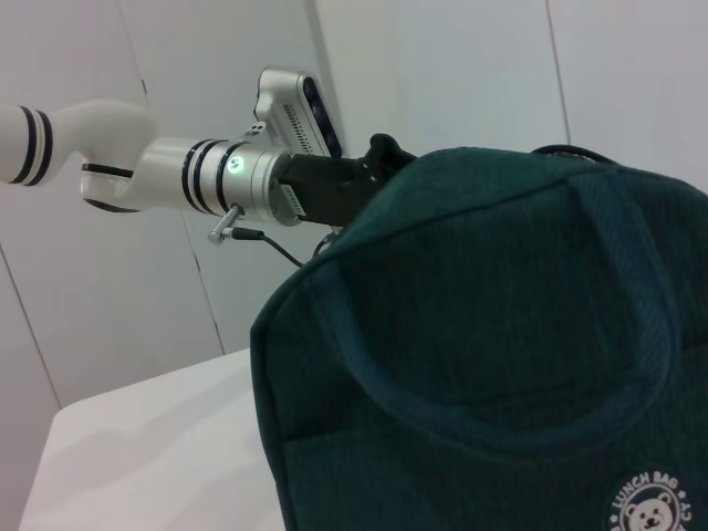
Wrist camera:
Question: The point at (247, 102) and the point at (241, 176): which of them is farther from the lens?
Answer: the point at (247, 102)

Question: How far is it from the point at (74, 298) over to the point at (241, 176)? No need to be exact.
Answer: 1.0 m

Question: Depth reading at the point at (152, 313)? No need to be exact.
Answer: 1.4 m

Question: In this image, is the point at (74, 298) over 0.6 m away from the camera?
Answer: yes

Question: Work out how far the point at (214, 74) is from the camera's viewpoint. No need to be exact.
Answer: 1.3 m

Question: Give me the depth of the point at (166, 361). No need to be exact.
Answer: 1.4 m

